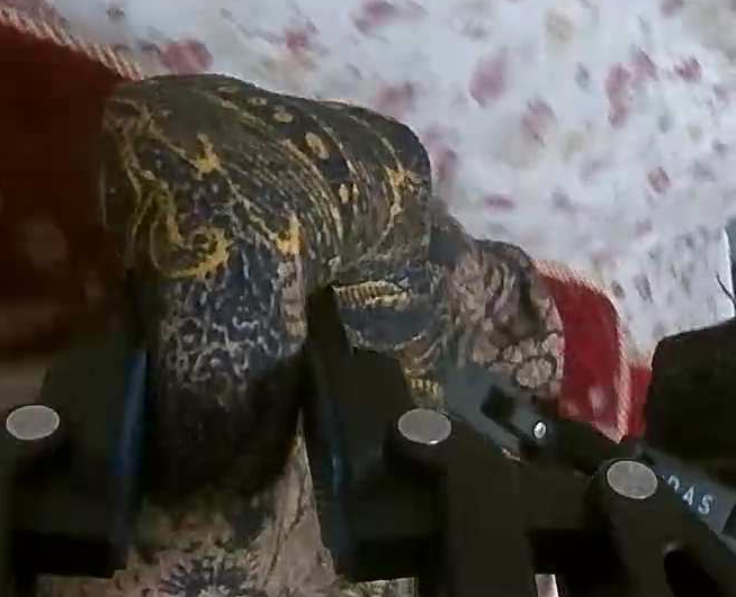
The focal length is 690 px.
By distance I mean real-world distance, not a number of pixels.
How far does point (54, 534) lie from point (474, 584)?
1.75 inches

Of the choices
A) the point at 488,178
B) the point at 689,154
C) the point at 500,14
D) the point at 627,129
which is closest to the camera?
the point at 500,14

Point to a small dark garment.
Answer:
(256, 207)

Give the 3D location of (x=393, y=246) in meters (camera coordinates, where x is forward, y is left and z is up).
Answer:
(0.149, -0.005, 0.011)

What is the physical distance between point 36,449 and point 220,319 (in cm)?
3.5

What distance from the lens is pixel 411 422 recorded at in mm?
89

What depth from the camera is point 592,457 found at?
0.224 m

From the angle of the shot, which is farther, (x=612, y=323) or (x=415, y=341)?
(x=612, y=323)

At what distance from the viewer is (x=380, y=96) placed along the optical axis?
34.6 cm

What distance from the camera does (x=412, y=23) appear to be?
0.320m

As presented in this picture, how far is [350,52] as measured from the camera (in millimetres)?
315

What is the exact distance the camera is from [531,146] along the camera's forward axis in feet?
1.461

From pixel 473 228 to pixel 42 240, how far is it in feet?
1.066

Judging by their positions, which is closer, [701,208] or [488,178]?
[488,178]

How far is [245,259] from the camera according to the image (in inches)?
4.12

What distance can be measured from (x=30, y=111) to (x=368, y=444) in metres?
0.212

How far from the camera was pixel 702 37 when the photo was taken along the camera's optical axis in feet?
1.637

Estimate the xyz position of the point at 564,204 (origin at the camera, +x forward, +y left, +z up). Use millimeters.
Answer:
(518, -152, 66)
